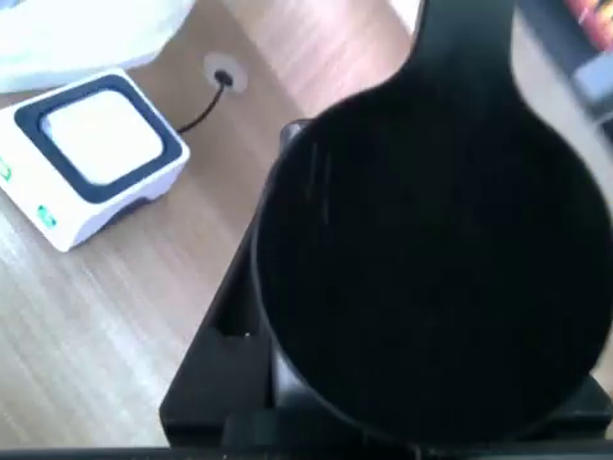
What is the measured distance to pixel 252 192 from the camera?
457 mm

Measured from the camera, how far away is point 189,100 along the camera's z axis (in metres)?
0.454

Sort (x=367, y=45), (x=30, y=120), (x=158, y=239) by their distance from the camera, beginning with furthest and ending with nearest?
(x=367, y=45) > (x=158, y=239) > (x=30, y=120)

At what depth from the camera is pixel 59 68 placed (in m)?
0.331

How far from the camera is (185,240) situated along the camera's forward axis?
0.391 metres

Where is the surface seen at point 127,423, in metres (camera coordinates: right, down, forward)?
(-0.134, 0.145, 0.313)

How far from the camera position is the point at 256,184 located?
1.526 ft

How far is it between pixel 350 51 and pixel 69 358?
41.8 cm

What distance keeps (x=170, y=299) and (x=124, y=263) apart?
0.049m

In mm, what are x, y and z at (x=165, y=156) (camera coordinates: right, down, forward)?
(-112, -59, 334)

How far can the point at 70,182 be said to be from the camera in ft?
0.957

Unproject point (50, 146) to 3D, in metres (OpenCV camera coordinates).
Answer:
(-0.179, -0.059, 0.293)

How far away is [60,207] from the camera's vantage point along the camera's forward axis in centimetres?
29.2

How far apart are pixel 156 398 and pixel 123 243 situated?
0.427 ft

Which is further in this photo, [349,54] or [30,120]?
[349,54]

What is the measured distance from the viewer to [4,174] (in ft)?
1.001

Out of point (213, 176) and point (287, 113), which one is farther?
point (287, 113)

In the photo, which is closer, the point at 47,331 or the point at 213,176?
the point at 47,331

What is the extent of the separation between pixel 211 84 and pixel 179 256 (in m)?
0.217

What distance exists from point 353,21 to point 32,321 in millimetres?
427

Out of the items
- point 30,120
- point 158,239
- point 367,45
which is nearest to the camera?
point 30,120

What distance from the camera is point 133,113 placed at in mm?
334

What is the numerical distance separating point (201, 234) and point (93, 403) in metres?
0.166
